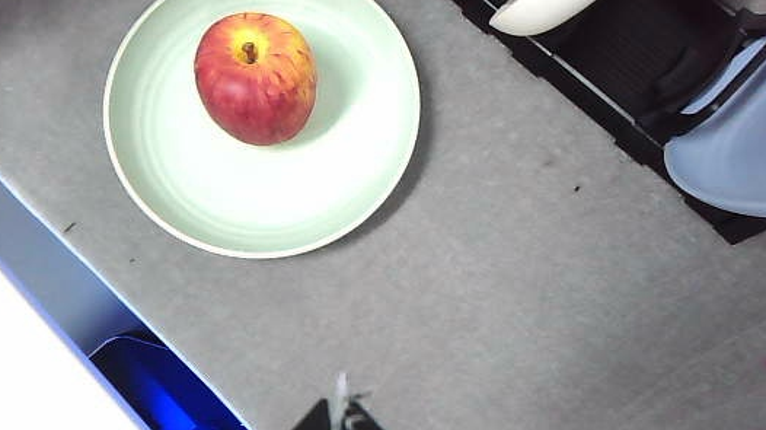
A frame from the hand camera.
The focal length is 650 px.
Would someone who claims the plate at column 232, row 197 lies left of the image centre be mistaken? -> no
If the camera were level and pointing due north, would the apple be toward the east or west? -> west
